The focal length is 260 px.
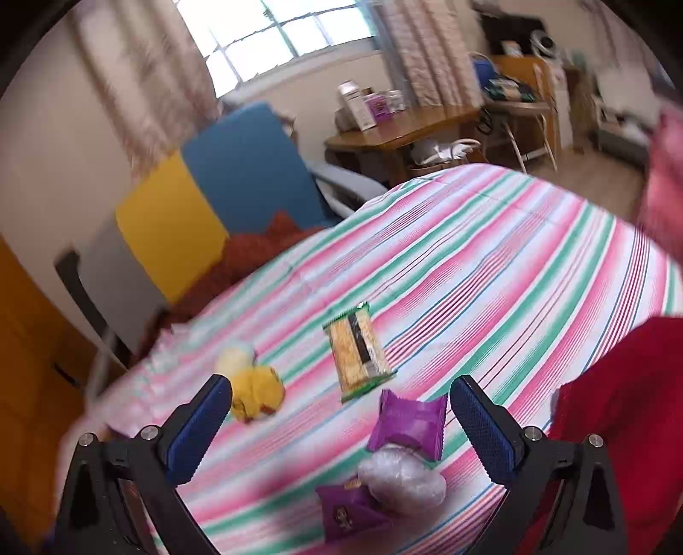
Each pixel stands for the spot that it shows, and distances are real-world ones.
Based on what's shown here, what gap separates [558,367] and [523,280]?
0.12m

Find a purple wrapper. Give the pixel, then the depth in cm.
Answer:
[410,421], 18.5 cm

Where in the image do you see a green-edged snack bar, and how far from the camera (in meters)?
(357, 352), 0.264 meters

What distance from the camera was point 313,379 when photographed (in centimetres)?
28.7

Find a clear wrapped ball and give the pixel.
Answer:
(401, 476)

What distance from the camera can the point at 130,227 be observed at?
0.76 m

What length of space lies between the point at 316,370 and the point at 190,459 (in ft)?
0.76

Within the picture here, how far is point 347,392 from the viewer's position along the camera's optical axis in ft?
0.81

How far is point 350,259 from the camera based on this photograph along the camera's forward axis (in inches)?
15.88

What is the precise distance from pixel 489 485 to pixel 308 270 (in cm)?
37.9

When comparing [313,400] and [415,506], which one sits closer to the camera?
[415,506]

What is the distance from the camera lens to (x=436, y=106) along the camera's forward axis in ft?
3.17

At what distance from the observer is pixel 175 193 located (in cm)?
76.8

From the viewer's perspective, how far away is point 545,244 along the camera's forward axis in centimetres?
26.6

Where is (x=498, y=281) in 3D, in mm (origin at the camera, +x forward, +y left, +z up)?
(267, -185, 20)

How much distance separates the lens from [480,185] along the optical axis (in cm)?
40.5

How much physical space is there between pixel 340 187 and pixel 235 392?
0.60m

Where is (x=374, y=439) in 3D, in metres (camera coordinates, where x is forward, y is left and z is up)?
(0.192, -0.028, -0.115)

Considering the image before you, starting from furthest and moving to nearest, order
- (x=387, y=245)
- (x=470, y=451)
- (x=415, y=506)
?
(x=387, y=245) > (x=470, y=451) > (x=415, y=506)

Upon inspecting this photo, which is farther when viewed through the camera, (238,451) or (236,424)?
(236,424)

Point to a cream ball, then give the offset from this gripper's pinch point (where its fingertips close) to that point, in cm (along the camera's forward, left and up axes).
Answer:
(233, 359), offset (17.9, 13.7, -4.0)
